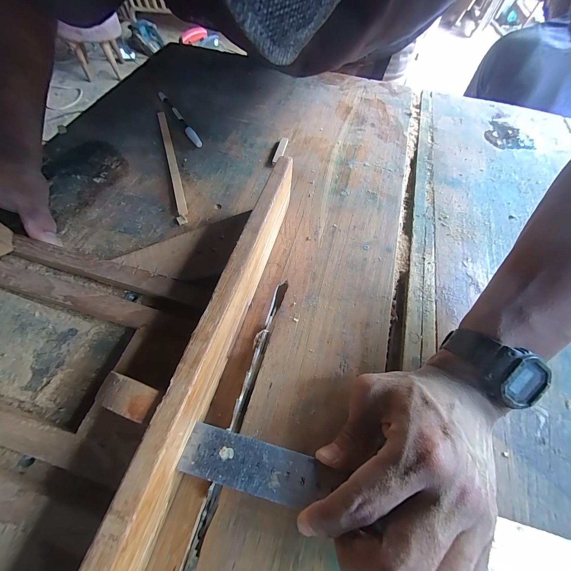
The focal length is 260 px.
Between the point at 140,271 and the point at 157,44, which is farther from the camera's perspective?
the point at 157,44

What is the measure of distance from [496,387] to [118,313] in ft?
0.938

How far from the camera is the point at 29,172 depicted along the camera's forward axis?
0.265m

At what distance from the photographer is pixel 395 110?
0.418 meters

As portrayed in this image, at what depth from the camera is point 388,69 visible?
49.7 cm

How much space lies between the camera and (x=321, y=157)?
353mm

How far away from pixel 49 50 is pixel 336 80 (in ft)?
1.334

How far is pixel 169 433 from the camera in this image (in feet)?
0.457

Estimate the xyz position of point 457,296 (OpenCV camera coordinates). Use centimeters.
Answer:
(17.5, 1.1, 26.0)

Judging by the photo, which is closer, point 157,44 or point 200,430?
point 200,430

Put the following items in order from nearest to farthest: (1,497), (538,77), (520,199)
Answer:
(1,497) → (520,199) → (538,77)

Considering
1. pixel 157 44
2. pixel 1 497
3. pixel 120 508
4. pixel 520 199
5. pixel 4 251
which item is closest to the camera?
pixel 120 508

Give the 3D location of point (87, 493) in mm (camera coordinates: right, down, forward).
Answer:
(-126, 132, 162)

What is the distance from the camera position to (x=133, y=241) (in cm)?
27.1

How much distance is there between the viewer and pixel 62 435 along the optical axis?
0.176 meters

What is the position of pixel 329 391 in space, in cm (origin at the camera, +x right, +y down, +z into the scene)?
(3.7, 8.8, 21.2)

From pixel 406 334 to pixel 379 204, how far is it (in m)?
0.165

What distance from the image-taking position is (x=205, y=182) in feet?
1.049

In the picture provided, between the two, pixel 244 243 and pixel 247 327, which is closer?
pixel 244 243

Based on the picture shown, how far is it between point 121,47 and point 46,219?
7.587ft

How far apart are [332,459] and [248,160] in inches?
13.43

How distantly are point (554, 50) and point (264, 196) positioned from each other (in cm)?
123.1

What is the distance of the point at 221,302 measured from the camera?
0.582 feet
